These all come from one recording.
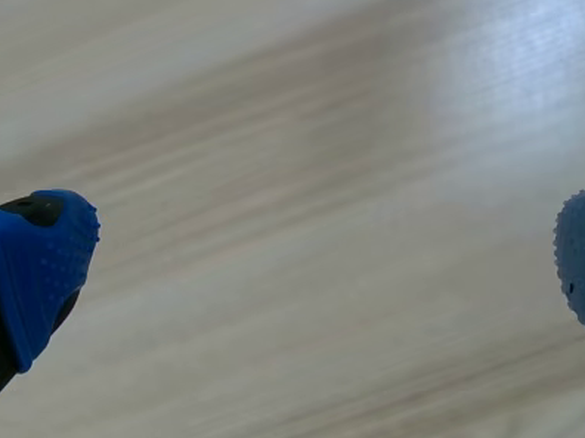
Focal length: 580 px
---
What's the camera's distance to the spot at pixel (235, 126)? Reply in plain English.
Around 9.5 in.
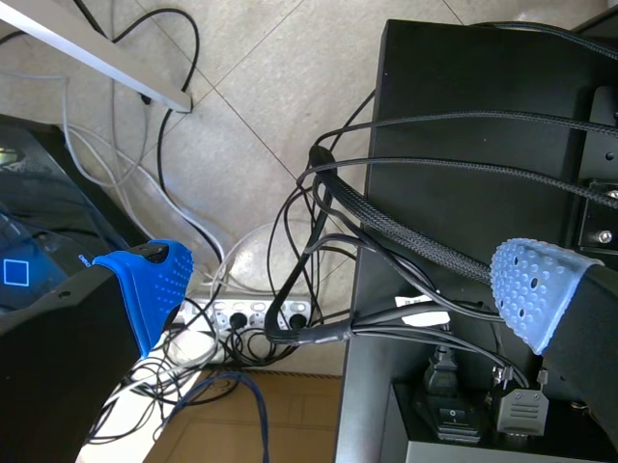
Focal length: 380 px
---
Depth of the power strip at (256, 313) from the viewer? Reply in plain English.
32.3 in or so.
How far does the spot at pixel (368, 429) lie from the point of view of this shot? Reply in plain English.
13.2 in or so.
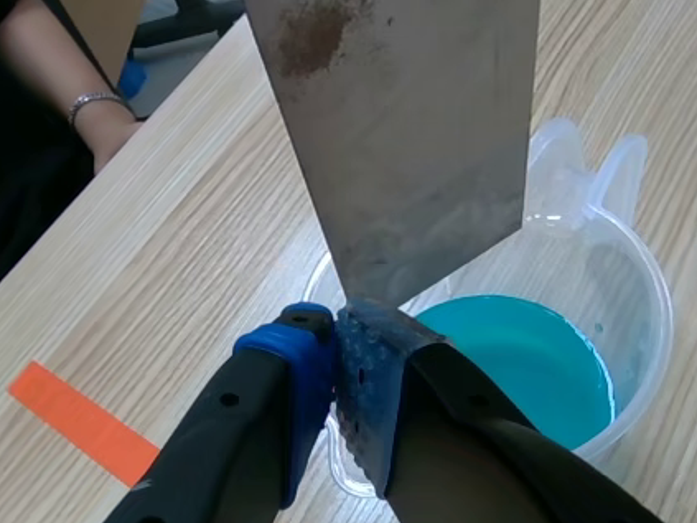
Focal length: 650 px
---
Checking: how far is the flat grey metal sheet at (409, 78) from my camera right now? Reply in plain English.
3.8 in, roughly.
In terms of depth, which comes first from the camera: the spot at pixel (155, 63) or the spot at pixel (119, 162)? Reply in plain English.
That's the spot at pixel (119, 162).
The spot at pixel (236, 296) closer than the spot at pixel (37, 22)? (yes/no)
yes
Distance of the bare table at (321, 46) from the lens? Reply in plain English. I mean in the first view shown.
9.5 in, roughly.
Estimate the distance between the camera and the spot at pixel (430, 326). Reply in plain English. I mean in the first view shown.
Roughly 8.2 in.
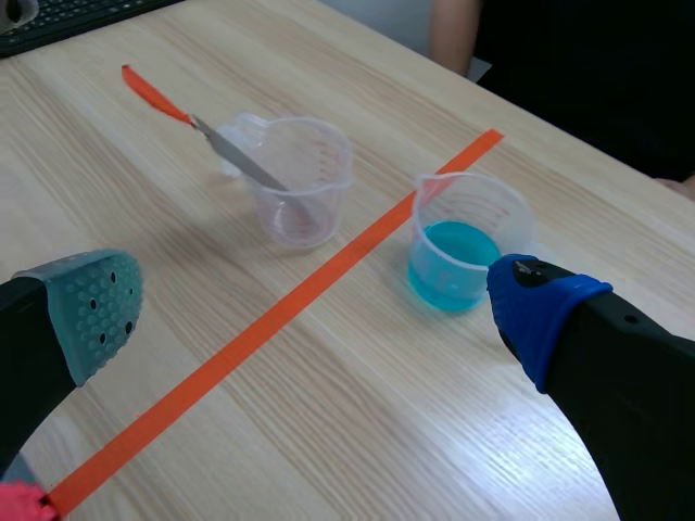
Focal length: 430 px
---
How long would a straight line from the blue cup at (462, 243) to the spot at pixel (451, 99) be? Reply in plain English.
I get 9.9 in.
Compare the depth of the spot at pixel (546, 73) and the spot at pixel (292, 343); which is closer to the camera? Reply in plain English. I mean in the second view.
The spot at pixel (546, 73) is nearer the lens.
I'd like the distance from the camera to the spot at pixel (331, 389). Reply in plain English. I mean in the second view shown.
The depth is 30.7 in.
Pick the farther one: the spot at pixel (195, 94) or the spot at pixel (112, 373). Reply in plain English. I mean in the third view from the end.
I think the spot at pixel (195, 94).
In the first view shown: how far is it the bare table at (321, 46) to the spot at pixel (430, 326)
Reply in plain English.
Best guess: 4.8 in.
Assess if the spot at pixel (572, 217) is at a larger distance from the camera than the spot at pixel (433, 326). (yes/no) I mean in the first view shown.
no
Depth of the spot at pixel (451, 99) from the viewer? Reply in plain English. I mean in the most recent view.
21.2 in or so.
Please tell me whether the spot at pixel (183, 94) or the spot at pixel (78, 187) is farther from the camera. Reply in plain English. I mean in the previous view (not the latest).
the spot at pixel (78, 187)
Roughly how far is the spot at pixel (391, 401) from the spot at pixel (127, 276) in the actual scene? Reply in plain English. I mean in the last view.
10.1 in or so.
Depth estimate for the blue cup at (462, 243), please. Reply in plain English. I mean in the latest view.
14.8 in from the camera.
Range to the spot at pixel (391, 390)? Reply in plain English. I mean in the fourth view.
Maybe 12.9 in.
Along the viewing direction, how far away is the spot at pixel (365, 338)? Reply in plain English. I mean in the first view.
Around 8.3 in.
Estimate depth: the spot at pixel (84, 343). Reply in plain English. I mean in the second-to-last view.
I'd say 12.3 in.
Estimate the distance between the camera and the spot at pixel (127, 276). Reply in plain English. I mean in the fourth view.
Depth: 4.1 in.
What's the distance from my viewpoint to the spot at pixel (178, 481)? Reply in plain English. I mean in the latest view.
11.1 in, roughly.
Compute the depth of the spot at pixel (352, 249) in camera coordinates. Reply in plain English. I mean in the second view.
Maybe 31.7 in.
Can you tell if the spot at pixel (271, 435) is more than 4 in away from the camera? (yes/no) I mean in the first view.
yes
